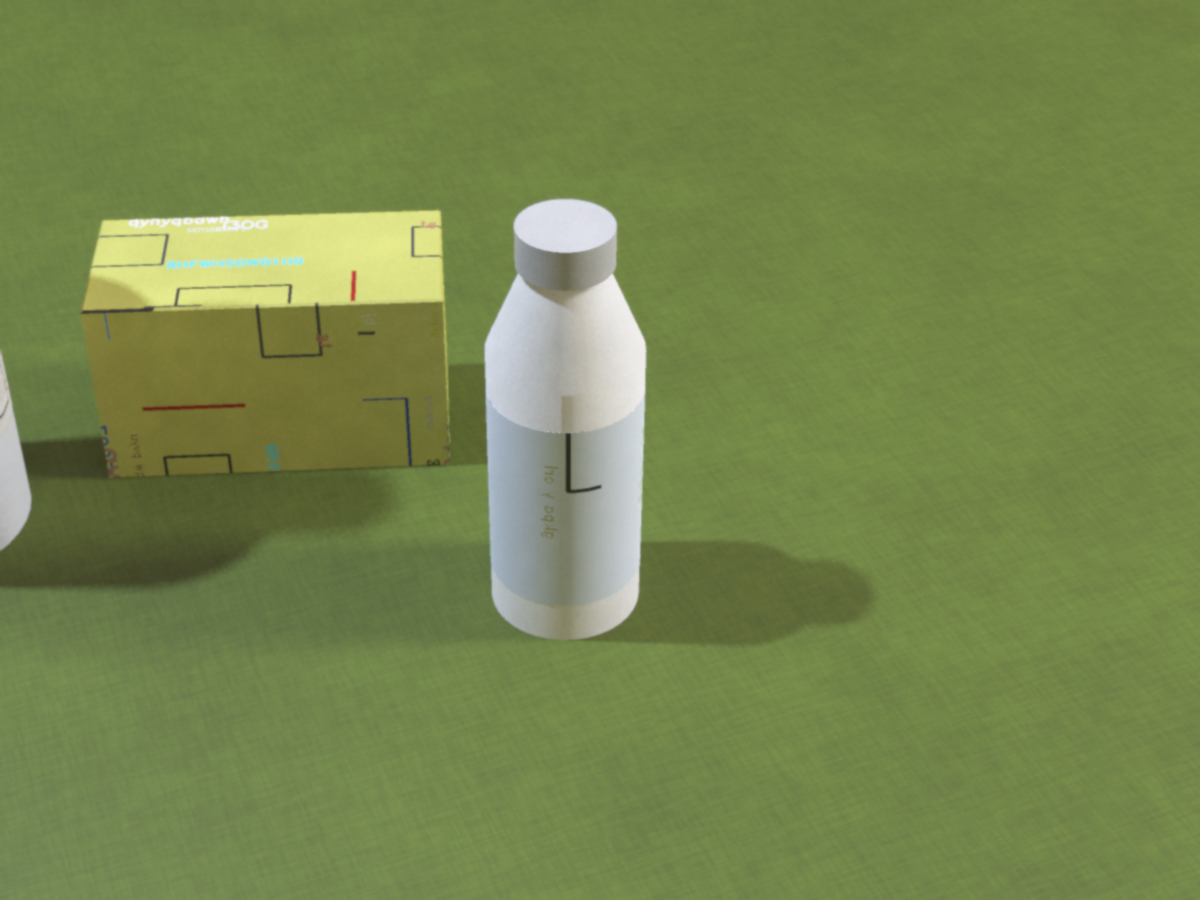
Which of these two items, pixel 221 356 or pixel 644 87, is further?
pixel 644 87

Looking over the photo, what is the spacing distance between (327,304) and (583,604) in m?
0.136

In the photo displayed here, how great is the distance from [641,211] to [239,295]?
24.0 cm

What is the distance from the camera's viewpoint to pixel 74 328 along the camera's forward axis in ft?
2.569

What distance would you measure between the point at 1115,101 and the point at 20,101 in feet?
1.711

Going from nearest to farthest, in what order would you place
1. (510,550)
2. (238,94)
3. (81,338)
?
(510,550) → (81,338) → (238,94)

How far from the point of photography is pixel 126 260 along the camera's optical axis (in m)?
0.689

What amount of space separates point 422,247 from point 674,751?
20.7 cm

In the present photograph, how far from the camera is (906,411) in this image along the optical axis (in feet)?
2.445

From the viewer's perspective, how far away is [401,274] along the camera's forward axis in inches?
26.93

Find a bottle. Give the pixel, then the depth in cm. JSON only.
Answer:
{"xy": [565, 429], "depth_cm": 59.1}

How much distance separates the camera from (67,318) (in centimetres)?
78.9

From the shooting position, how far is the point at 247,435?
0.700 metres

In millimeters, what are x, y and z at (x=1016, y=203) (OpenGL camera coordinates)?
(183, 108, -869)

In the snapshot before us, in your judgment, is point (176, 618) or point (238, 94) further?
point (238, 94)

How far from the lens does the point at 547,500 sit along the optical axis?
0.608m

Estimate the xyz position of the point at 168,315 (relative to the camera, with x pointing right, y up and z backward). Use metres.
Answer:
(-0.146, 0.045, -0.667)

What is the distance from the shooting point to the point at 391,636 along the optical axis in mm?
644
